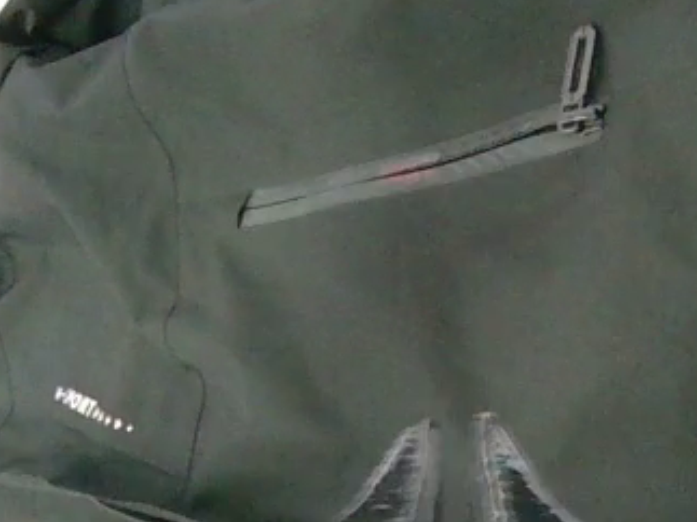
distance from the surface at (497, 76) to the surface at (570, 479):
129 mm
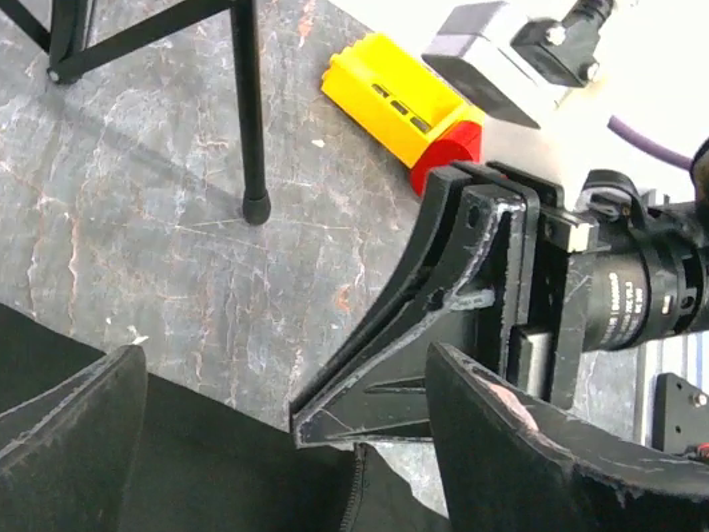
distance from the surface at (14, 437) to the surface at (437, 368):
92 mm
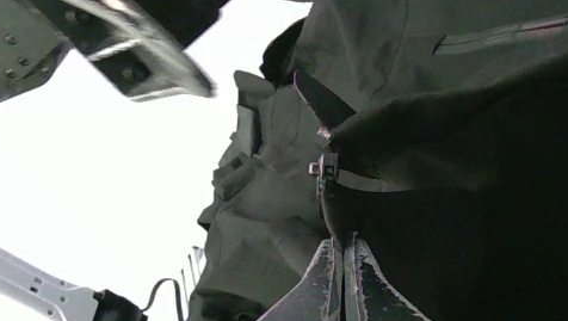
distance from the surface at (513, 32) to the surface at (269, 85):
393 mm
